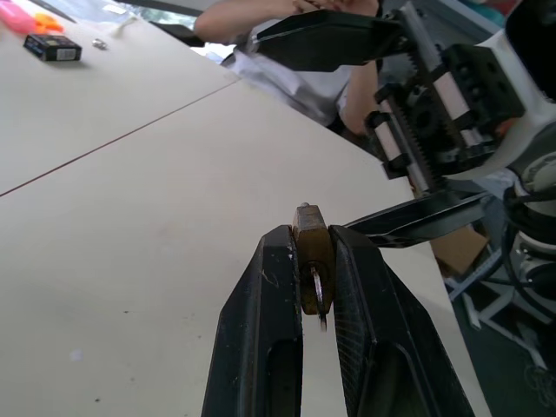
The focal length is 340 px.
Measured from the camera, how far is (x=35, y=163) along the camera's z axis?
25.5 centimetres

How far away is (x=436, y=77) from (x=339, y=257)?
10.0 cm

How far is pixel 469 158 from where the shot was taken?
0.14m

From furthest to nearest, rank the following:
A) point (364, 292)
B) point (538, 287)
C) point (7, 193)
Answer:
point (538, 287)
point (7, 193)
point (364, 292)

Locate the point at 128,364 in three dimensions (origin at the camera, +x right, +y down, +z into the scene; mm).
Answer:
(-79, 80, 178)

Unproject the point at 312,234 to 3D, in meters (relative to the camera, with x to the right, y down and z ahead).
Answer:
(0.009, 0.007, 0.092)

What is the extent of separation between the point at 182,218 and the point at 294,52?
0.18m

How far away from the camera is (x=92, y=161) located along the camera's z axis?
11.26 inches

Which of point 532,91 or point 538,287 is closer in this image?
point 532,91

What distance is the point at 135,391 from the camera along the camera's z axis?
6.64 inches

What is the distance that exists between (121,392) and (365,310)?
15.5 centimetres

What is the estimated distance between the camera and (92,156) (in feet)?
0.95

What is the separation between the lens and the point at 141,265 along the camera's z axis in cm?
23.1

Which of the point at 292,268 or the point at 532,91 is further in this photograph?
the point at 532,91

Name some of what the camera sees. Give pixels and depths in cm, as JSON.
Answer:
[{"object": "brass padlock", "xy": [313, 257], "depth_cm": 8.9}]

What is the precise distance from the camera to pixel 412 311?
0.07m

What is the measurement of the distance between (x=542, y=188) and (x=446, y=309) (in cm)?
18.0

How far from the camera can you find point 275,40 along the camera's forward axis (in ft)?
0.44
